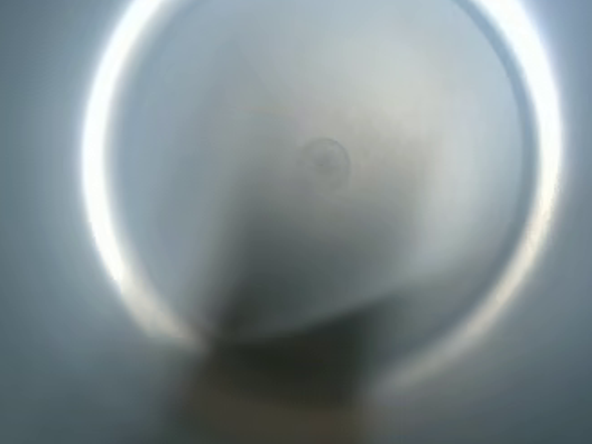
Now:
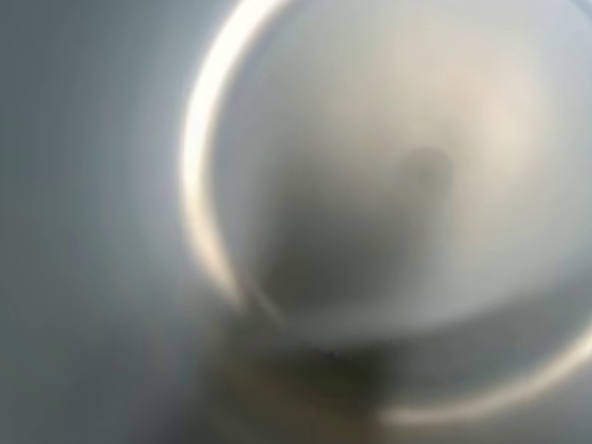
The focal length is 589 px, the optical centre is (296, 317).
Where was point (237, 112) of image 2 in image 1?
[138, 158]
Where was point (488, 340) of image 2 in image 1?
[389, 367]
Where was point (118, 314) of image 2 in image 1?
[18, 360]
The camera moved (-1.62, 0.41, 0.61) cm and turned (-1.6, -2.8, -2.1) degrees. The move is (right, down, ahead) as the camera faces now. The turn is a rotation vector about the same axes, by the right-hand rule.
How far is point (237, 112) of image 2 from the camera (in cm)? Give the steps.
Same point in image 1: (138, 158)
Lens distortion: small
Without the rotation = (138, 158) rotated by (1.6, 2.8, 2.1) degrees = (174, 137)
Parallax in x = 174 - 237 = -63 px
Pixels from centre = 174 - 296 = -122 px
Depth = (focal length · move right - pixels from centre · move ahead) / parallax = (589 · (-1.62) - (-122) · 0.61) / (-63) = (-954.18 - (-74.42)) / (-63) = -879.76 / (-63) = 14.0 cm
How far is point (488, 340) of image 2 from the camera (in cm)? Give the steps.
Same point in image 1: (389, 367)
Lens distortion: small
Without the rotation = (389, 367) rotated by (1.6, 2.8, 2.1) degrees = (417, 355)
Parallax in x = 417 - 488 = -71 px
Pixels from centre = 417 - 296 = 121 px
Depth = (focal length · move right - pixels from centre · move ahead) / parallax = (589 · (-1.62) - 121 · 0.61) / (-71) = (-954.18 - 73.81) / (-71) = -1027.99 / (-71) = 14.5 cm
